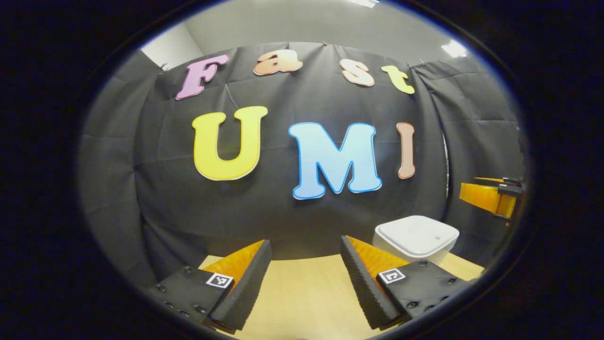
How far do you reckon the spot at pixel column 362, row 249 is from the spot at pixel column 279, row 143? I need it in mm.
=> 520 mm
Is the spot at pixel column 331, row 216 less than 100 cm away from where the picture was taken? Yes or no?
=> yes
